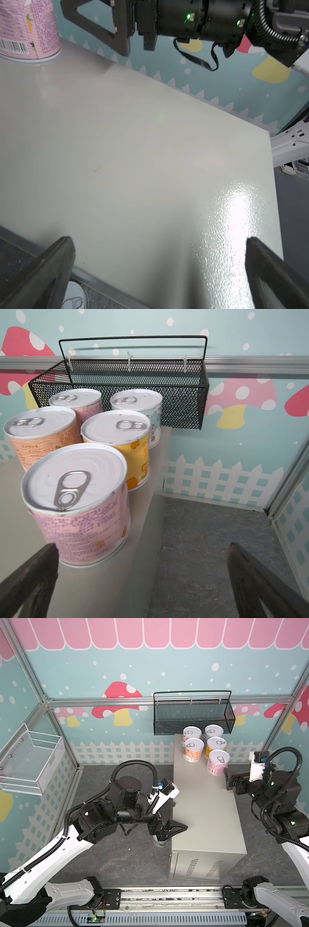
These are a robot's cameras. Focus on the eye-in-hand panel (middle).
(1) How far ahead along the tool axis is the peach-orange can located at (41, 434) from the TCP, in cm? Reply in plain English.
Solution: The peach-orange can located at (41, 434) lies ahead of the gripper tips, along the gripper axis, by 10.3 centimetres.
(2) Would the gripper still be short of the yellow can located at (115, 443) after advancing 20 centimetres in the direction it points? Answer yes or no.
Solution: no
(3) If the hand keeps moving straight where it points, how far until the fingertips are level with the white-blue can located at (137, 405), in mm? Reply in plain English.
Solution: The gripper's remaining advance to be level with the white-blue can located at (137, 405) is 178 millimetres.
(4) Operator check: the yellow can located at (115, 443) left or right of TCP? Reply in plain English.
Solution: The lateral correction needed for the yellow can located at (115, 443) is to the left.
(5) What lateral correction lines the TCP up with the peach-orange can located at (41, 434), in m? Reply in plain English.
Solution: Measured sideways from the fingers, the position of the peach-orange can located at (41, 434) is 0.099 metres left.
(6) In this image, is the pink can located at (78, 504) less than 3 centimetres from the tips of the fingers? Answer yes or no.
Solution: no
